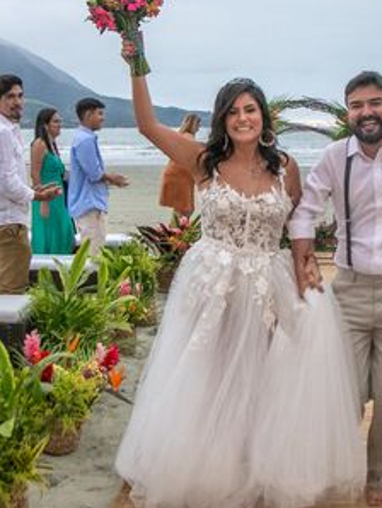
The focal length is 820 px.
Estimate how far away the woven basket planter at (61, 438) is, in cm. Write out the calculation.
Edge pixels: (45, 453), (81, 426)
Real span ≈ 25.6 cm
Apparent span = √((81 - 45)² + (453 - 426)²) = 45 px
Depth = focal length · real span / apparent span = 820 · 25.6 / 45 = 466.5 cm
